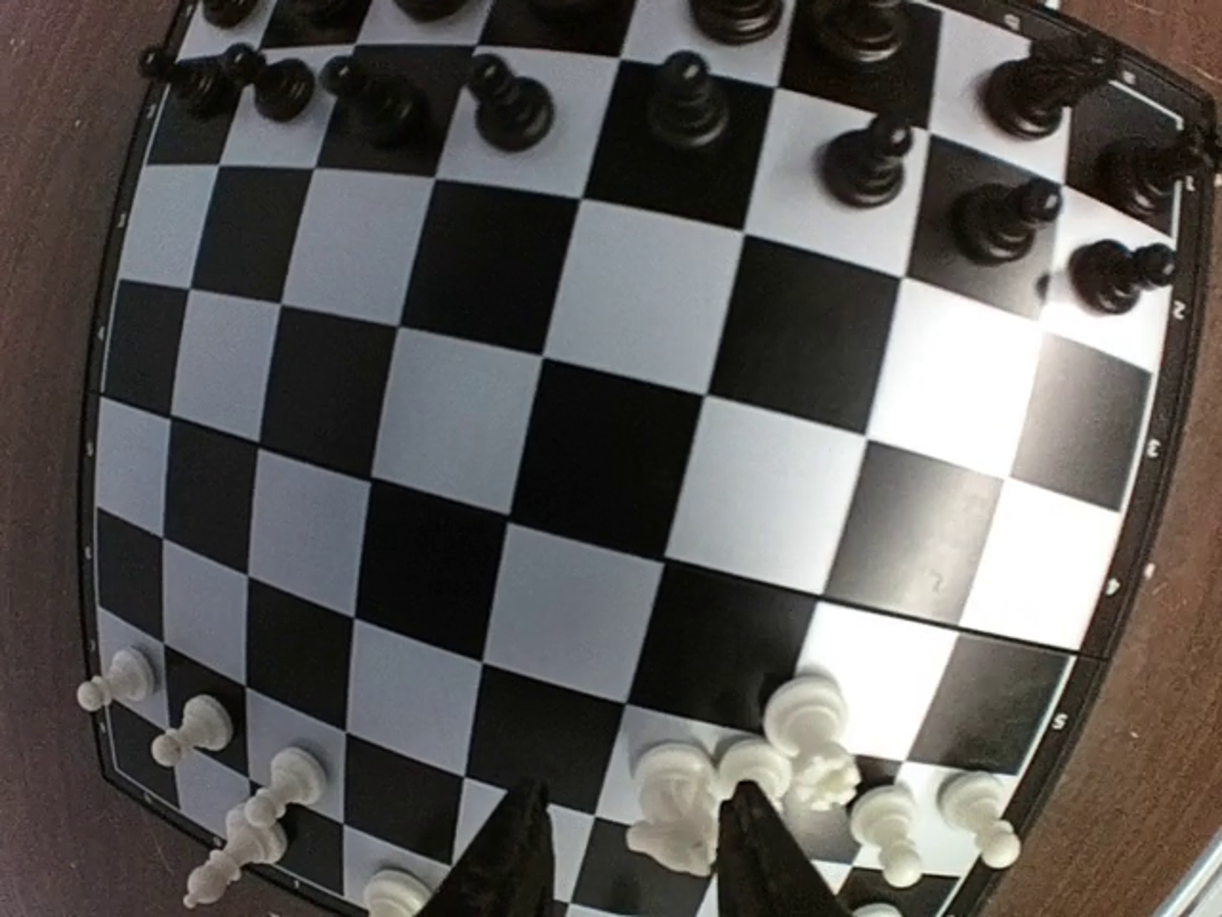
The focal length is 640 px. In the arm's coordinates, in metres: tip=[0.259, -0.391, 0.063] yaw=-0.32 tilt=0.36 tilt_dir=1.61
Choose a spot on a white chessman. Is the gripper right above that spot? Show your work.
White chessman: pixel (676, 774)
Going straight down, the gripper lands at: (656, 717)
Offset right in the image ≈ 0.005 m
Offset up in the image ≈ -0.009 m
Image right, in the arm's axes = (cos(yaw), sin(yaw)) = (cos(-0.32), sin(-0.32)) = (0.949, -0.315)
Image up, in the arm's axes = (-sin(yaw), cos(yaw)) = (0.315, 0.949)
Move = offset right · image right + offset up · image up = 0.005 · (0.949, -0.315) + (-0.009) · (0.315, 0.949) = (0.002, -0.010) m
Target = tip + move = (0.259, -0.391) + (0.002, -0.010) = (0.261, -0.401) m
Length of the move = √(0.002² + (-0.010)²) = 0.010 m
Lined up (within 0.02 m)? 0.010 < 0.02, so yes
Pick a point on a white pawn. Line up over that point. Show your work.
White pawn: pixel (969, 801)
Going straight down, the gripper lands at: (656, 717)
Offset right in the image ≈ 0.070 m
Offset up in the image ≈ -0.020 m
Image right, in the arm's axes = (cos(yaw), sin(yaw)) = (cos(-0.32), sin(-0.32)) = (0.949, -0.315)
Image up, in the arm's axes = (-sin(yaw), cos(yaw)) = (0.315, 0.949)
Move = offset right · image right + offset up · image up = 0.070 · (0.949, -0.315) + (-0.020) · (0.315, 0.949) = (0.060, -0.041) m
Target = tip + move = (0.259, -0.391) + (0.060, -0.041) = (0.319, -0.432) m
Length of the move = √(0.060² + (-0.041)²) = 0.073 m
Lined up before moving (within 0.02 m)? 0.073 ≥ 0.02, so no
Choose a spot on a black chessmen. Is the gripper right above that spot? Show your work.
Black chessmen: pixel (1028, 94)
Going straight down, the gripper lands at: (656, 717)
Offset right in the image ≈ 0.073 m
Offset up in the image ≈ 0.126 m
Image right, in the arm's axes = (cos(yaw), sin(yaw)) = (cos(-0.32), sin(-0.32)) = (0.949, -0.315)
Image up, in the arm's axes = (-sin(yaw), cos(yaw)) = (0.315, 0.949)
Move = offset right · image right + offset up · image up = 0.073 · (0.949, -0.315) + 0.126 · (0.315, 0.949) = (0.109, 0.097) m
Target = tip + move = (0.259, -0.391) + (0.109, 0.097) = (0.368, -0.294) m
Length of the move = √(0.109² + 0.097²) = 0.146 m
Lined up (within 0.02 m)? 0.146 ≥ 0.02, so no
